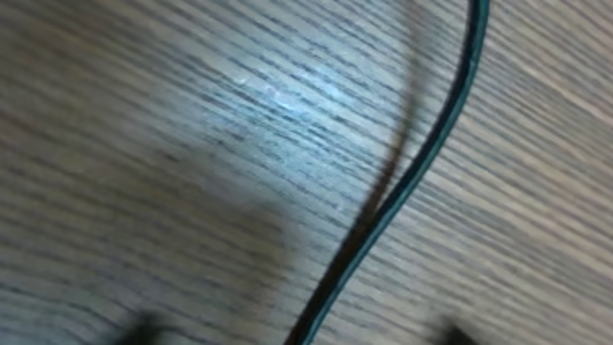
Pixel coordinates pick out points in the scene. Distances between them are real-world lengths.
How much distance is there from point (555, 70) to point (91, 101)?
0.13m

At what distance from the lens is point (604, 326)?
183mm

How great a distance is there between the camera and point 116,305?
0.448 ft

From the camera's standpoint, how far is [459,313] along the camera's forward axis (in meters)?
0.17

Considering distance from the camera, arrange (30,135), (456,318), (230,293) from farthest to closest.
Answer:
(456,318)
(230,293)
(30,135)

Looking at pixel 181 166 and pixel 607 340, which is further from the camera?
pixel 607 340

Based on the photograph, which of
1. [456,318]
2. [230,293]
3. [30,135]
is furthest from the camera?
[456,318]

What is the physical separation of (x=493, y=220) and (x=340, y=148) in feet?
0.18

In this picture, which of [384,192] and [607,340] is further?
[607,340]

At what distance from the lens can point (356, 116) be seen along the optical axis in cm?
14.5

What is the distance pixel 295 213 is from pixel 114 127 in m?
0.05

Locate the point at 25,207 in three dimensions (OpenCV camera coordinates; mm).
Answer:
(-67, 8, 127)

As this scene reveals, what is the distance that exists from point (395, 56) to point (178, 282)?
0.09 m

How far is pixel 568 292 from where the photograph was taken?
0.578ft

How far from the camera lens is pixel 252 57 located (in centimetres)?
13.5

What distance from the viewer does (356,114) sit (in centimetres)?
14.5

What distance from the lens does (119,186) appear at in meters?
0.13

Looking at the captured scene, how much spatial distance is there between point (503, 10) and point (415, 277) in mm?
83

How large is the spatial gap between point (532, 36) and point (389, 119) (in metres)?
0.05

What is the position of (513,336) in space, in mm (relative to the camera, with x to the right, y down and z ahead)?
(67, 53, 173)

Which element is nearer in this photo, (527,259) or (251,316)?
(251,316)

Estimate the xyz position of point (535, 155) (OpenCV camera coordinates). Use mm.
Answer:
(71, -5, 163)

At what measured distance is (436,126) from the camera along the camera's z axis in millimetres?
150
